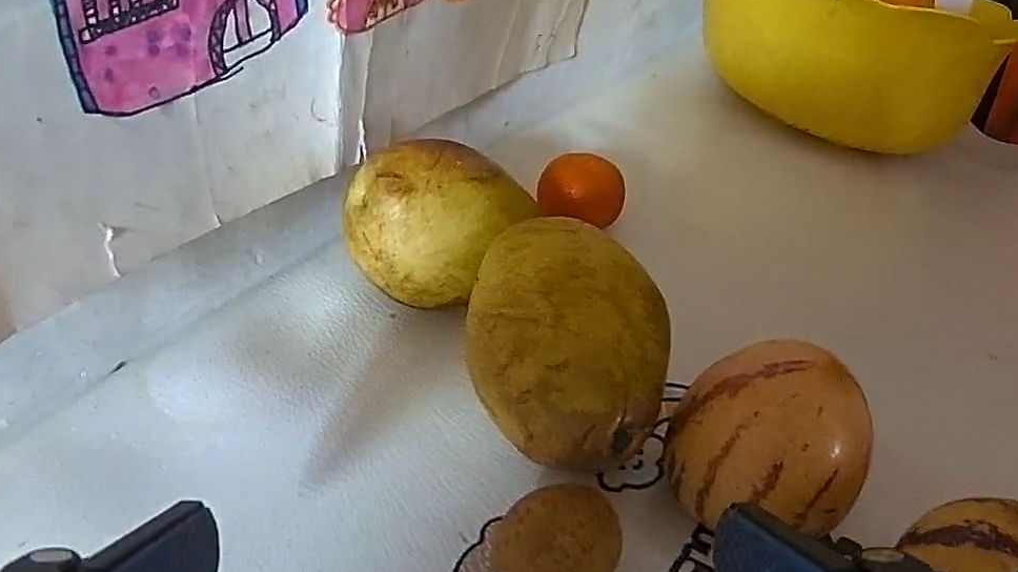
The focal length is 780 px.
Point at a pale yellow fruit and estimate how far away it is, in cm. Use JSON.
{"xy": [566, 324], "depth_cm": 17.8}
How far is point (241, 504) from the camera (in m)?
0.182
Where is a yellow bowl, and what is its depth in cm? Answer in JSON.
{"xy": [858, 73], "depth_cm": 32.9}
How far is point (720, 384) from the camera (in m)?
0.175
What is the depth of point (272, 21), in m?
0.199
